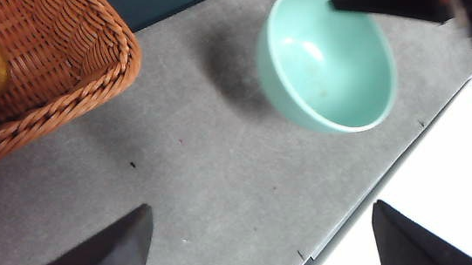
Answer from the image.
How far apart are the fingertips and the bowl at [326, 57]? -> 27.3 cm.
